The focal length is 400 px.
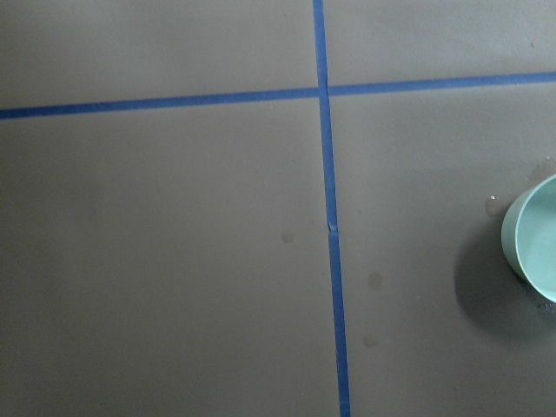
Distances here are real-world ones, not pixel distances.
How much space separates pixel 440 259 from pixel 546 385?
15.5 cm

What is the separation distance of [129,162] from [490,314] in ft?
1.218

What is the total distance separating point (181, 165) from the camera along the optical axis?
15.24 inches

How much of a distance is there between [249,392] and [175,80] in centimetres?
30.5

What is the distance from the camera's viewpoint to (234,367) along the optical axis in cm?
38.2

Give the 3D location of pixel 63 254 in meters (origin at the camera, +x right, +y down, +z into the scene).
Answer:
(-0.205, 0.041, 0.386)

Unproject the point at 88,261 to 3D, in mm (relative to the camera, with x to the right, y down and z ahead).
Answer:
(-181, 48, 385)

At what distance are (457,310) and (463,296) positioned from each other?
0.014 meters

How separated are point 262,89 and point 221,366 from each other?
0.267 meters

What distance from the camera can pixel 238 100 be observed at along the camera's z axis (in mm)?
388

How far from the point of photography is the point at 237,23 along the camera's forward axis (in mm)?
390

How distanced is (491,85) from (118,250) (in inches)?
15.34

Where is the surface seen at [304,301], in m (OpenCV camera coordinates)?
(0.025, 0.086, 0.383)

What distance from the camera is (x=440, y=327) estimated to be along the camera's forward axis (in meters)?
0.381

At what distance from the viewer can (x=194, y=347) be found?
1.255ft

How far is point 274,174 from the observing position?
1.267ft

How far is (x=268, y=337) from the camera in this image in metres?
0.382

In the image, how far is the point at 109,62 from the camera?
390 millimetres
